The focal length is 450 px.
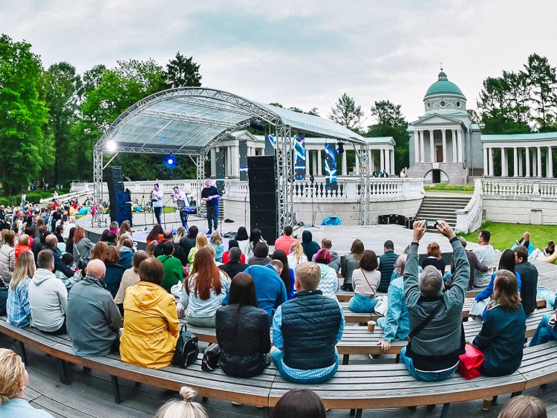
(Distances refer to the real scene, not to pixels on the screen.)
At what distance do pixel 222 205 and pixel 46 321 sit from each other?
21.2 m

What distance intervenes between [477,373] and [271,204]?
10436mm

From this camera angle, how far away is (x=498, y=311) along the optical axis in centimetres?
401

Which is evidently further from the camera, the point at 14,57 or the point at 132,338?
the point at 14,57

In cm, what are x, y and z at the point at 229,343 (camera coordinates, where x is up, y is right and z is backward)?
(-120, -44, -402)

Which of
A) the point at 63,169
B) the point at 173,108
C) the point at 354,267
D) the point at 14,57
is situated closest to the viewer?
the point at 354,267

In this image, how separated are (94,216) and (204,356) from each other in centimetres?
1855

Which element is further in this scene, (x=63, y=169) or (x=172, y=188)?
(x=63, y=169)

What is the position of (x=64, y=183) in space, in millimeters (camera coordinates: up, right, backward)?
(3113, -26007, -54895)

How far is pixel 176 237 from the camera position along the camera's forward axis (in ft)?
31.5

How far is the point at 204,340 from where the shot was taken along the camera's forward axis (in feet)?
17.1

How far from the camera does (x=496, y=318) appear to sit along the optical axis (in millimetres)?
4013

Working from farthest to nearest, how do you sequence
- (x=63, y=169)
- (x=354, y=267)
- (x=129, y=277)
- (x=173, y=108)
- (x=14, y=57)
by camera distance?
(x=63, y=169) → (x=14, y=57) → (x=173, y=108) → (x=354, y=267) → (x=129, y=277)

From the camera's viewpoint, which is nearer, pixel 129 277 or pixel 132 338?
pixel 132 338

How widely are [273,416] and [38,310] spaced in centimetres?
423

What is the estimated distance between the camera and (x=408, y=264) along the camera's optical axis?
4.05 m

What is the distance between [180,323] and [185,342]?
1.43 meters

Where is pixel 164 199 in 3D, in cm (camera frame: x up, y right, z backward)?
(80, -910, -3613)

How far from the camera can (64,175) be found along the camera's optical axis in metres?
54.8

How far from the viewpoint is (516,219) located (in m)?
23.9

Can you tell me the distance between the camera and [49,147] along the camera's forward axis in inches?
1702

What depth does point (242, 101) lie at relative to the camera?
49.4 feet

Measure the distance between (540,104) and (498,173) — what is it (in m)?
15.6
